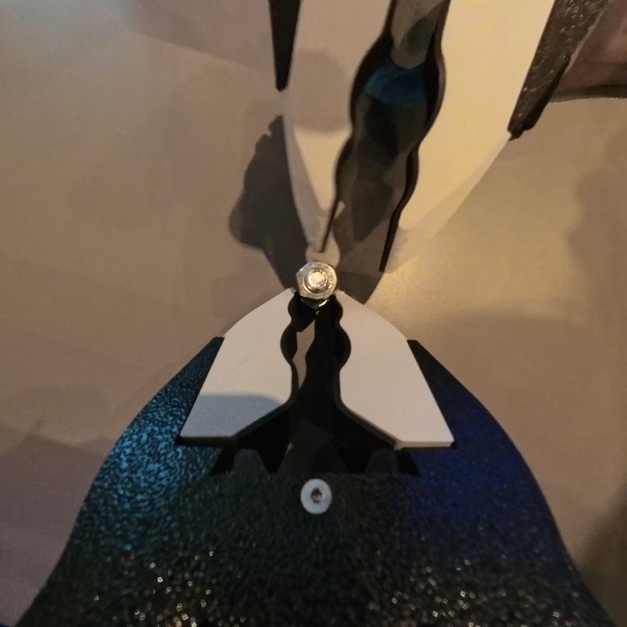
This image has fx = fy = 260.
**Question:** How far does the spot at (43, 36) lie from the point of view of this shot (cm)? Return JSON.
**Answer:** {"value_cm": 16.6}

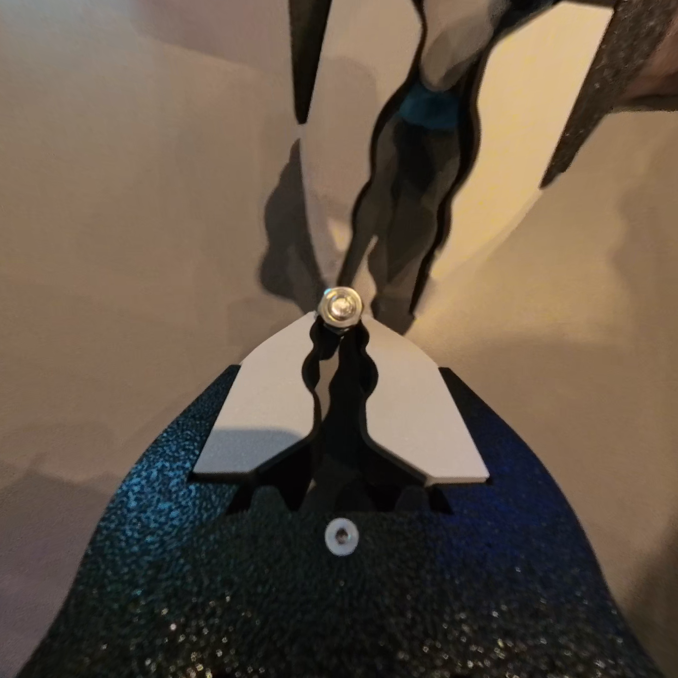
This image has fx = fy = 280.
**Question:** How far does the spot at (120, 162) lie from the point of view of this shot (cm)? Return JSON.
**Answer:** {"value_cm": 15.7}

